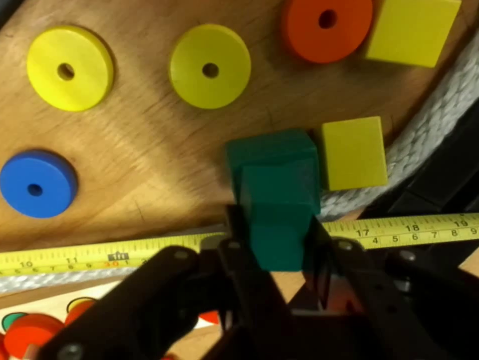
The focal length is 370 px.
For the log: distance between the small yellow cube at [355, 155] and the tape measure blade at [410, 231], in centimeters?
About 5.4 cm.
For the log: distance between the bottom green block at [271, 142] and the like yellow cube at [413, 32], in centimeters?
About 7.5 cm.
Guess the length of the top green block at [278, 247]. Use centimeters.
About 4.4 cm.
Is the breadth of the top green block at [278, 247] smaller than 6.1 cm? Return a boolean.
True
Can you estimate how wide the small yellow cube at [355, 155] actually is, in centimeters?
About 2.8 cm.
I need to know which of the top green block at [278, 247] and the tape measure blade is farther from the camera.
The tape measure blade.
